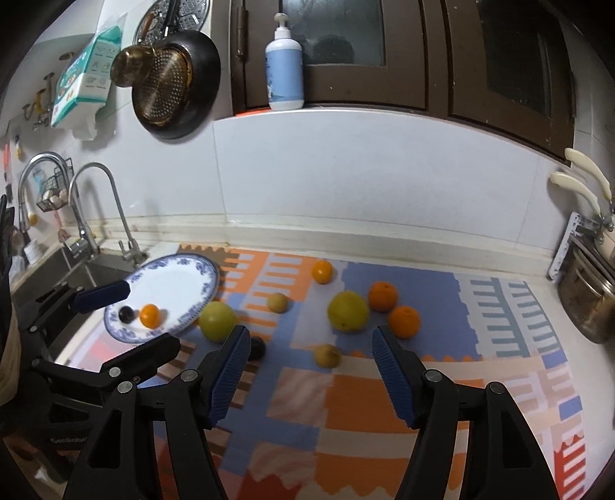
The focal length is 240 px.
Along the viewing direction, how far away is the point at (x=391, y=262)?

Roughly 39.8 cm.

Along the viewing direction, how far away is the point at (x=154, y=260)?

Roughly 39.8 cm.

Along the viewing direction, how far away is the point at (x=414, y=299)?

Roughly 31.9 cm.

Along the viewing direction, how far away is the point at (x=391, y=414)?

Roughly 18.7 cm.

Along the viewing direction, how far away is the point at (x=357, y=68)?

Roughly 30.1 cm.

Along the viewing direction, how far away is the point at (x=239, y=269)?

Roughly 39.0 cm.

